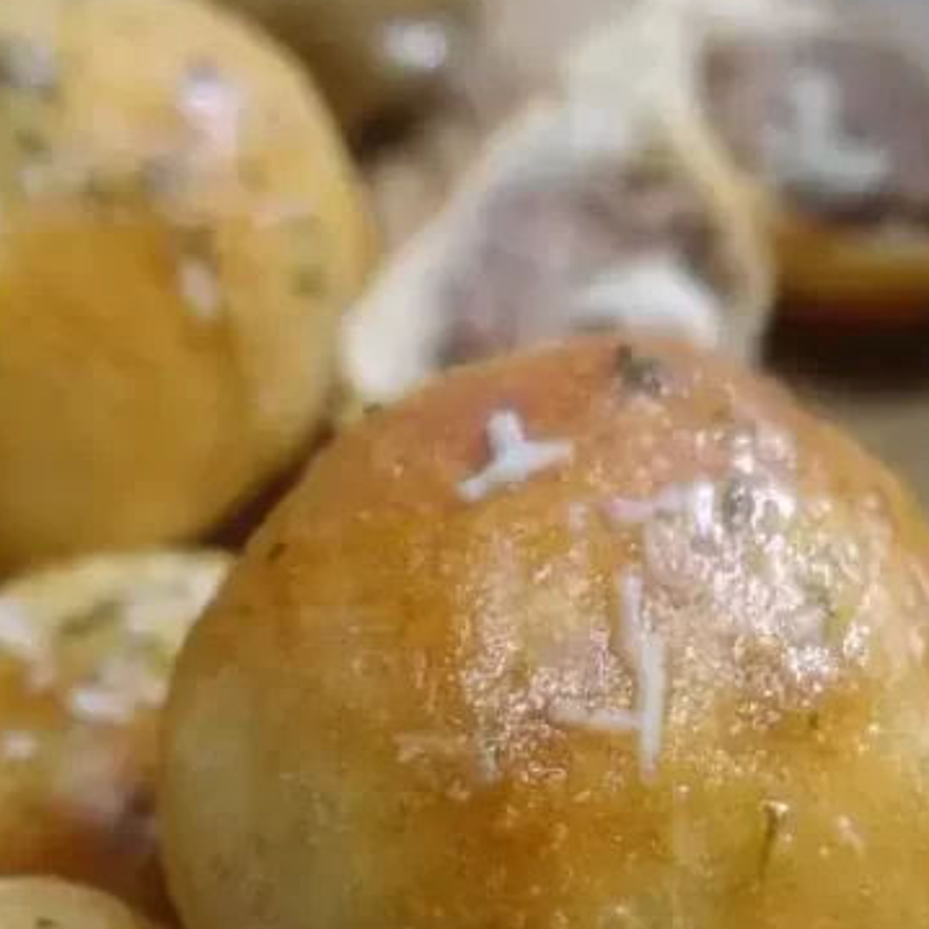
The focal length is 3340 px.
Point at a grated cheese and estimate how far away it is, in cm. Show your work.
Pixel: (643, 674)
Opposite edges: (630, 570), (653, 775)
Span in the image = sqrt((653 - 630)**2 + (775 - 570)**2) = 206 px
Physical span ~ 1.2 cm
Depth = focal length * physical span / span in the image = 3340 * 1.2 / 206 = 19.5 cm
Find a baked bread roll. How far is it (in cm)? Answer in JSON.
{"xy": [609, 811], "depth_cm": 19.3}
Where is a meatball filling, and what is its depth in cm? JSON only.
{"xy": [860, 133], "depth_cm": 30.8}
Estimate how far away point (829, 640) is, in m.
0.201
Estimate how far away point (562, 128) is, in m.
0.294
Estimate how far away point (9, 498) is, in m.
0.245
